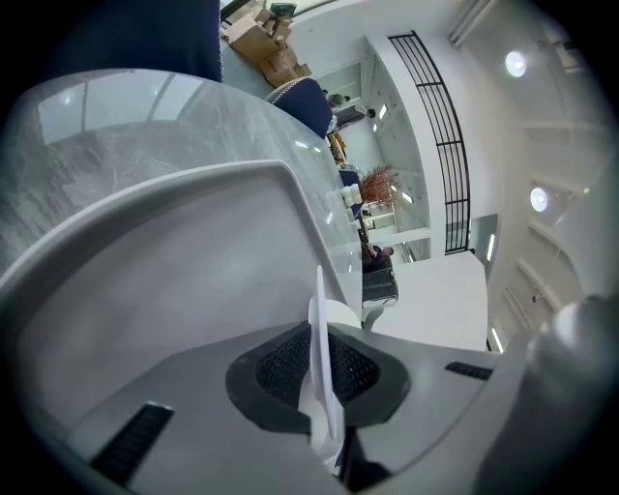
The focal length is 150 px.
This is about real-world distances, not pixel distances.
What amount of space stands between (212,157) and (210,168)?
54 mm

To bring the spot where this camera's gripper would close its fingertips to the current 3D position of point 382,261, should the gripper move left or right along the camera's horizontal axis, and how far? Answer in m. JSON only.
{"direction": "right", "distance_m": 1.538}

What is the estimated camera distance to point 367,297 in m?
2.87

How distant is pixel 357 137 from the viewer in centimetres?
443.0

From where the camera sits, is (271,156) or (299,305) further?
(271,156)

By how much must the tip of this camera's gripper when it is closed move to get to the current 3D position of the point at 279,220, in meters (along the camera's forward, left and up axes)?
(0.038, 0.043, 0.083)

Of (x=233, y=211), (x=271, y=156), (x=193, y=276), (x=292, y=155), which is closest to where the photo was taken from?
(x=193, y=276)

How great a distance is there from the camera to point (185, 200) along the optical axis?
0.06 metres

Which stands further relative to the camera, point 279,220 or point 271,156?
point 271,156

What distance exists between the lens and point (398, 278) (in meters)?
3.25

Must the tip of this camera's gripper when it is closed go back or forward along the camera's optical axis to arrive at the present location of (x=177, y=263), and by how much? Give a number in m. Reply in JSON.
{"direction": "back", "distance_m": 0.049}

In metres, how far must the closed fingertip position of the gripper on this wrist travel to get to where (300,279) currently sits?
0.06

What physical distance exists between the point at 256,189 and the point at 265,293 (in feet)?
0.30

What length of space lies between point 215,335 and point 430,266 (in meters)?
4.32

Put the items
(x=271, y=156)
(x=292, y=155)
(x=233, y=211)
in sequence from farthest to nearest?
(x=292, y=155) → (x=271, y=156) → (x=233, y=211)

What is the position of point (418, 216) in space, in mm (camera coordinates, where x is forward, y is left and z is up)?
(3619, -3027, 945)

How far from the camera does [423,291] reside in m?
2.67

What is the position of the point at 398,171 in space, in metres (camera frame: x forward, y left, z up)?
(3.894, -2.706, 2.433)

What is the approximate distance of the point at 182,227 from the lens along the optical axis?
6.5 cm

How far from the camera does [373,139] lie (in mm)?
4312

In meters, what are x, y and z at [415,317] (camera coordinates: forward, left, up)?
(2.307, -1.958, -1.314)

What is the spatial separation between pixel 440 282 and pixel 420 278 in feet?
1.57

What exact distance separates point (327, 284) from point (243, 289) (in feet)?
0.50

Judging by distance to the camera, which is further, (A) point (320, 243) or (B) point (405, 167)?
(B) point (405, 167)

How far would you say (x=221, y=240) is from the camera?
8.8 cm

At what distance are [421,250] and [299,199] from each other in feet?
16.30

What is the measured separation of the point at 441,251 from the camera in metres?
3.33
